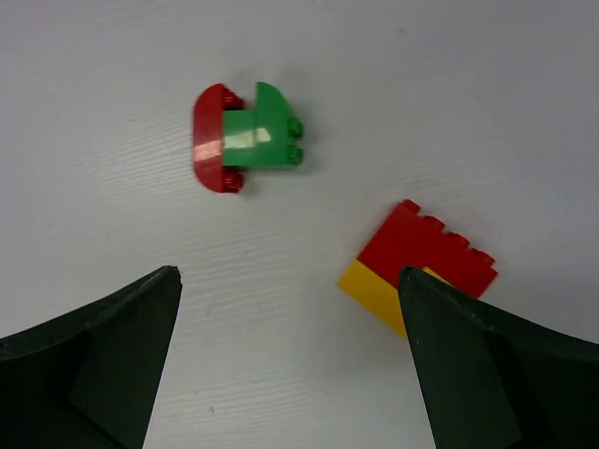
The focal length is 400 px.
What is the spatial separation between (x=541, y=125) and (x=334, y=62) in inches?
4.94

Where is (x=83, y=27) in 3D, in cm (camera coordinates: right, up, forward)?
(-15.2, 13.8, 27.1)

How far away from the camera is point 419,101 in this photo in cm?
23.8

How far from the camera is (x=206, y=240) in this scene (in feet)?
0.86

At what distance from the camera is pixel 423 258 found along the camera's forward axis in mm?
213

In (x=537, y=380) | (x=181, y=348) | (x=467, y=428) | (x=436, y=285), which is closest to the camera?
(x=537, y=380)

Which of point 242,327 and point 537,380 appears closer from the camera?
point 537,380

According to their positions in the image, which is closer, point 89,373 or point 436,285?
point 89,373

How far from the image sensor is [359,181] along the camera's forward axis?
0.25 meters

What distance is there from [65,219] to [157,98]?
11.1cm

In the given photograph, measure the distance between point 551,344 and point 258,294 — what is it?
199mm

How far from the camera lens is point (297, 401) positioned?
0.849 feet

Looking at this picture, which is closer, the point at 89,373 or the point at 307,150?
the point at 89,373

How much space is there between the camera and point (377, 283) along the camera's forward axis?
21.7 centimetres

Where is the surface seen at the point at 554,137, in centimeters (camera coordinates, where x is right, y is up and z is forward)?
(14.5, 5.0, 22.8)

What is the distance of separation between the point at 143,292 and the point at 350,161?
0.533ft

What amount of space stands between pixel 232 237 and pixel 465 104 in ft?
0.54

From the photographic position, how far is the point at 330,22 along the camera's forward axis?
0.24m

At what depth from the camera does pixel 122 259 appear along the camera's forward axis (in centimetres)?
27.4

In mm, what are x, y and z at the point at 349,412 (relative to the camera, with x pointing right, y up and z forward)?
(32, -119, 254)

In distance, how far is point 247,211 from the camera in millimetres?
258

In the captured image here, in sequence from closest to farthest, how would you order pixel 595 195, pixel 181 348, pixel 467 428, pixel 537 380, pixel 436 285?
pixel 537 380
pixel 467 428
pixel 436 285
pixel 595 195
pixel 181 348

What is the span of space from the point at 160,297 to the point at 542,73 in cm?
23.5
